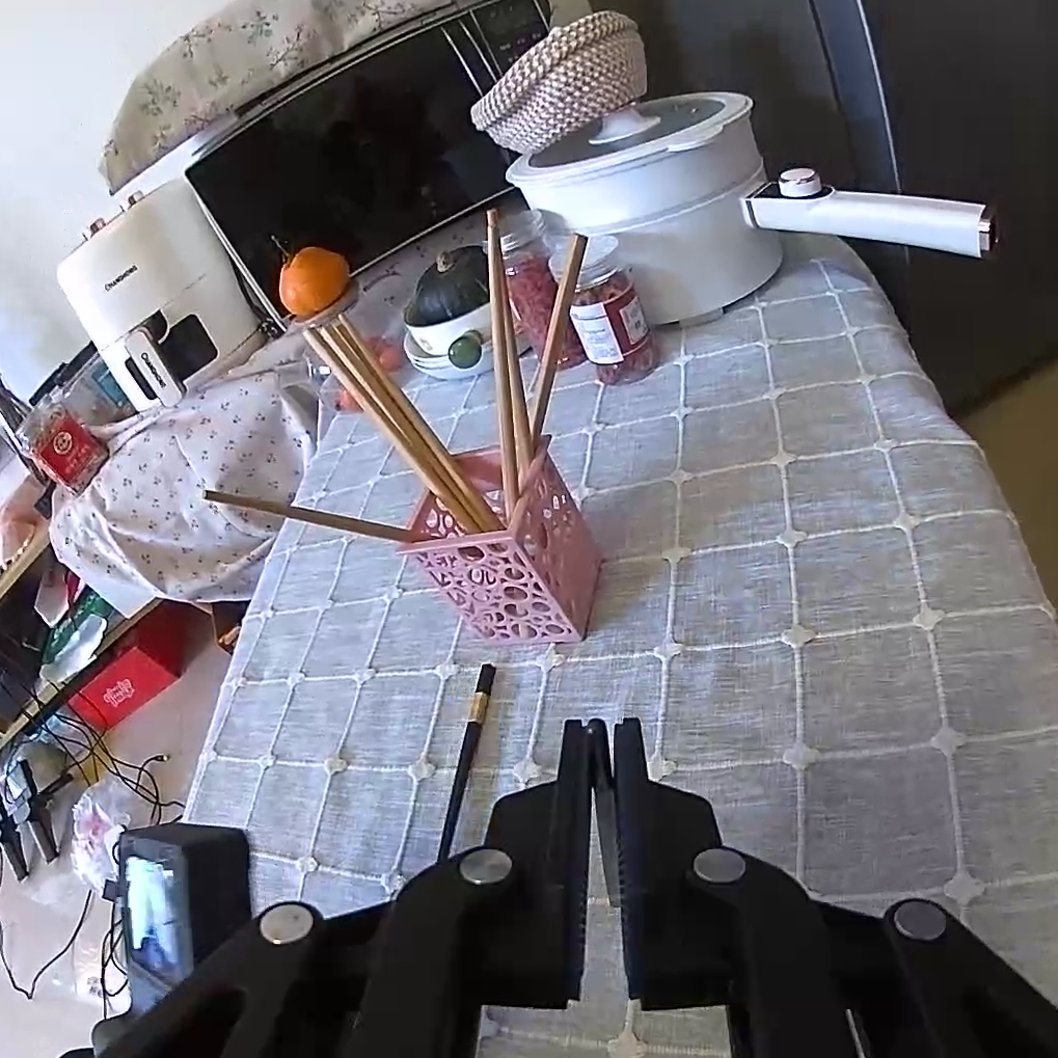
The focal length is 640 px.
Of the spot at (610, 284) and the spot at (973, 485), the spot at (973, 485) is lower.
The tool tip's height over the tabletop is 17.8 cm.
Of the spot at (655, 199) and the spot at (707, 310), the spot at (655, 199) is higher.
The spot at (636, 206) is 13.9 cm above the tabletop.
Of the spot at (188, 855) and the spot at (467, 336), the spot at (467, 336) is lower.
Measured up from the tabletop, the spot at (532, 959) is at 21.9 cm.
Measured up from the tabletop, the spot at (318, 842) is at 0.0 cm.
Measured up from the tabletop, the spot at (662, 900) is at 21.0 cm.
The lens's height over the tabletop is 29.3 cm.
